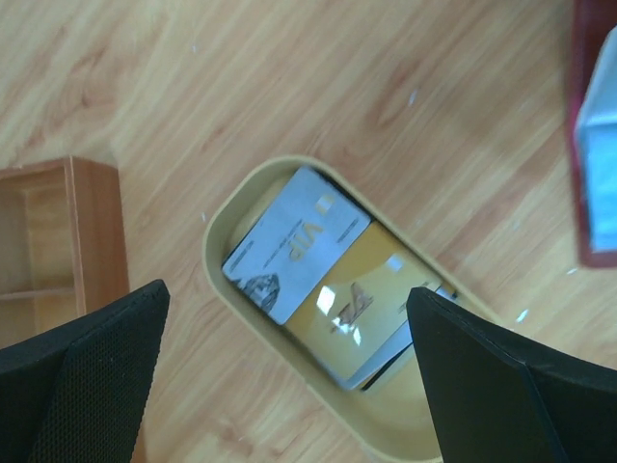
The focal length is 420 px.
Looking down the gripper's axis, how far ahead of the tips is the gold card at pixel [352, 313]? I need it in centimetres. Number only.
4.5
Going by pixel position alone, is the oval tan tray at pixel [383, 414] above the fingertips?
no
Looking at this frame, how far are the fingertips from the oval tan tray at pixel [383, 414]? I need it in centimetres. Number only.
15.9
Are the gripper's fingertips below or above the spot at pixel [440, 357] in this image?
above
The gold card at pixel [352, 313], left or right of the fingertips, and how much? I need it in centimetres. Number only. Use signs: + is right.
3.8
